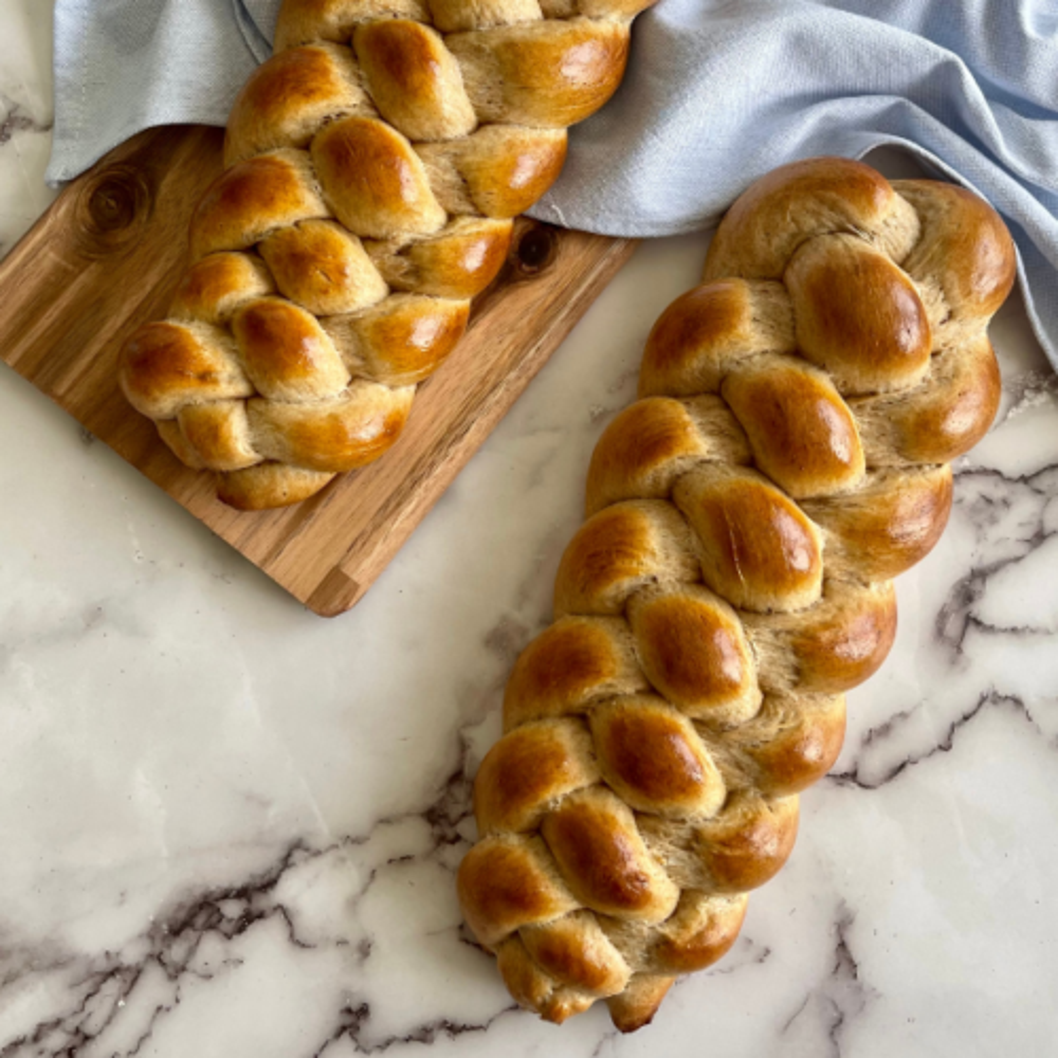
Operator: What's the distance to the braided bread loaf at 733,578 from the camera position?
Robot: That's 598 millimetres.
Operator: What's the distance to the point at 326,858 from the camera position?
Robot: That's 685 millimetres.
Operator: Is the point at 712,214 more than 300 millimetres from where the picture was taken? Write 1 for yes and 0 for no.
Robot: 1
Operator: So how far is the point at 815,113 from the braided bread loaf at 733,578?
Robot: 218 millimetres or so.
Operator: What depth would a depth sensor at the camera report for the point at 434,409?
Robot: That's 687 millimetres.
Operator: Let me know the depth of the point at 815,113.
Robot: Estimated at 680 millimetres.
